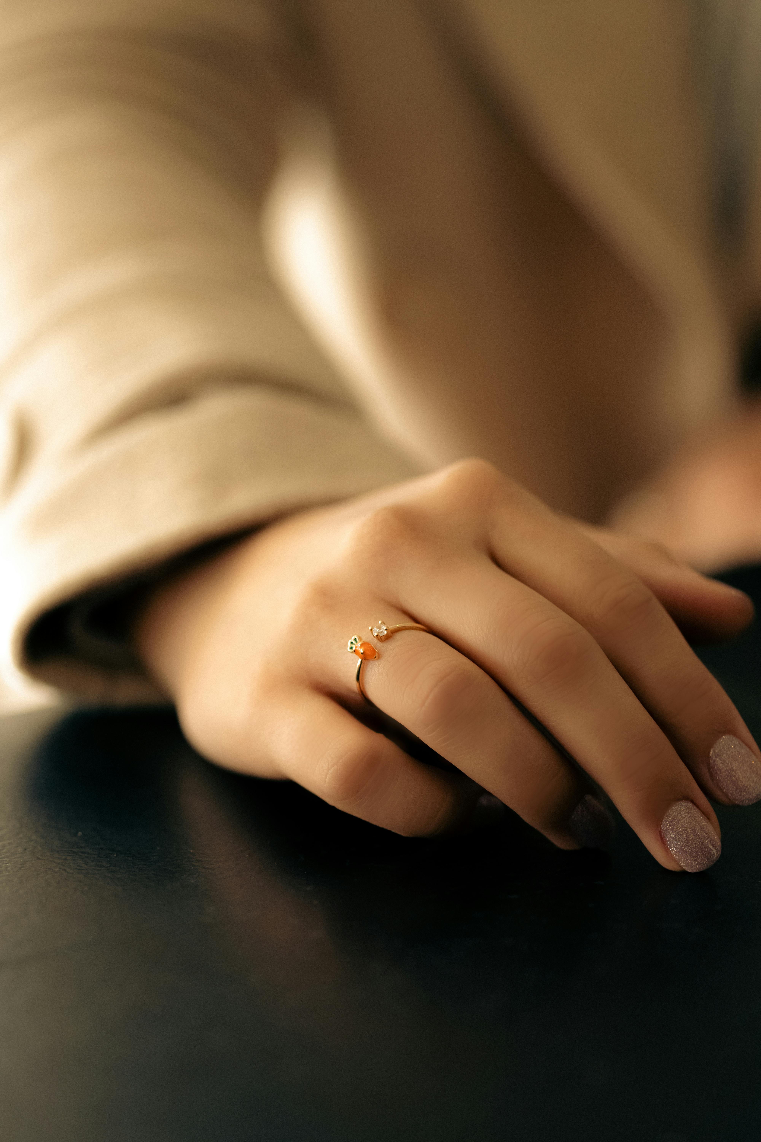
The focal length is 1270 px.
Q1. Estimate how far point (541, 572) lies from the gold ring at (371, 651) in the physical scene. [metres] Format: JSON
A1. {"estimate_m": 0.039}

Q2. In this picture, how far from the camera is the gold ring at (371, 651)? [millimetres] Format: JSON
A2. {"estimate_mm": 250}

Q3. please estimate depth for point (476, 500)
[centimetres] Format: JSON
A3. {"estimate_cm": 27.1}

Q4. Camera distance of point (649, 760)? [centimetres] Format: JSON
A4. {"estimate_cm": 23.2}

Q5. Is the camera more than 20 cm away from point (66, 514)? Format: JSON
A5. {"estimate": true}

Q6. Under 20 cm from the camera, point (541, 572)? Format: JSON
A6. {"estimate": false}

